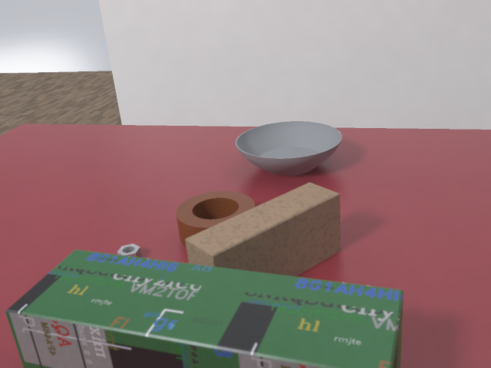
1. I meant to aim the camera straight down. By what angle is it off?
66 degrees
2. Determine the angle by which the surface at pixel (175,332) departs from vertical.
90 degrees
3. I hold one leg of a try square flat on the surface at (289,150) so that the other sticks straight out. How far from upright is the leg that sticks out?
1 degree
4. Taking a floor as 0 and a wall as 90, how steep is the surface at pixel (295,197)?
0 degrees
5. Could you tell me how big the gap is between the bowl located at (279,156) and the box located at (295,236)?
8 cm
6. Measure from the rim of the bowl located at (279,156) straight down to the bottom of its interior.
2 cm
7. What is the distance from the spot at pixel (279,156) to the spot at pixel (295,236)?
18 cm
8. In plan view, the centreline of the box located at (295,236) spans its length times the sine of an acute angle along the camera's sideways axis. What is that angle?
53 degrees
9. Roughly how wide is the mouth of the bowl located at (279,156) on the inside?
9 cm
